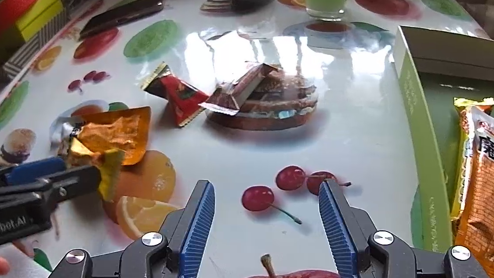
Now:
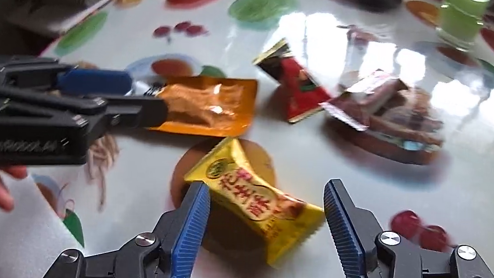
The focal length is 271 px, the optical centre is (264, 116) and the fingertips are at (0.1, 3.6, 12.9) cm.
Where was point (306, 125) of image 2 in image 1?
[193, 125]
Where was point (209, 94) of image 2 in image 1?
[115, 127]
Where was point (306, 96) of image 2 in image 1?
[187, 102]
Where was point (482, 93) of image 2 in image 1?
[357, 50]
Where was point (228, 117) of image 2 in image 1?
[130, 146]
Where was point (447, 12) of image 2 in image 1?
out of view
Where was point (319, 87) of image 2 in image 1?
[198, 92]
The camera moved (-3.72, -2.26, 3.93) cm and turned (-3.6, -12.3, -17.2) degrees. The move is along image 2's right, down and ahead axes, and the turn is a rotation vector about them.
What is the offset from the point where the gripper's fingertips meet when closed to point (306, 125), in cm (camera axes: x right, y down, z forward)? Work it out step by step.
Match in image 1: (193, 125)
Lens distortion: small
Corrected for the turn = (193, 125) rotated by (3.6, 12.3, 17.2) degrees = (255, 96)
Shift in x = 255 - 306 = -51 px
Pixels from centre = 255 - 264 = -9 px
Depth = (focal length * move right - pixels from centre * move ahead) / shift = (271 * (-3.72) - (-9) * 3.93) / (-51) = (-1008.12 - (-35.37)) / (-51) = -972.75 / (-51) = 19.1 cm
Right of the camera = (x - centre x) * depth / focal length = (306 - 264) * 19.1 / 271 = 3.0 cm
Down from the camera = (y - centre y) * depth / focal length = (125 - 116) * 19.1 / 271 = 0.6 cm
Offset = (right, down, depth) - fingertips = (3.0, 0.6, 19.1) - (0.1, 3.6, 12.9) = (2.9, -3.0, 6.2) cm
Would closing now pinch that exact spot? no
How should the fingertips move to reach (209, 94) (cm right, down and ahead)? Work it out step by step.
Match in image 1: (115, 127)
Lens distortion: too large to triangulate
Estimated depth ~ 19.6 cm
Right of the camera = (x - centre x) * depth / focal length = (209 - 264) * 19.6 / 271 = -4.0 cm
Down from the camera = (y - centre y) * depth / focal length = (94 - 116) * 19.6 / 271 = -1.6 cm
Offset = (right, down, depth) - fingertips = (-4.0, -1.6, 19.6) - (0.1, 3.6, 12.9) = (-4.1, -5.2, 6.7) cm
Would closing now pinch that exact spot? no
